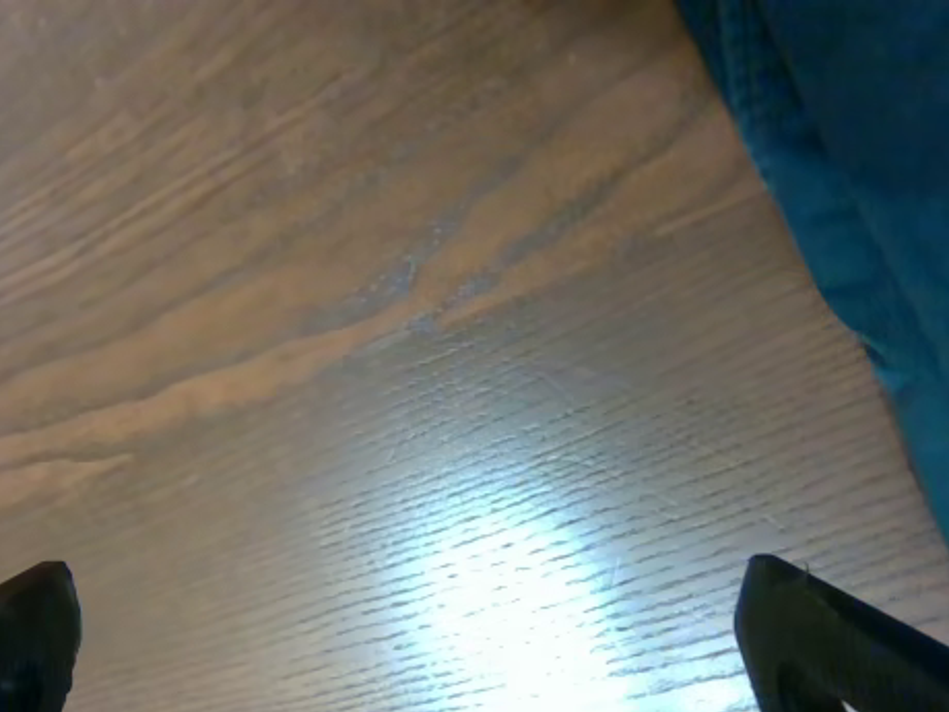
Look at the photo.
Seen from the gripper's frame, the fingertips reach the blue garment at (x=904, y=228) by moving 13.5 centimetres to the right, 3.1 centimetres up and 10.8 centimetres forward.
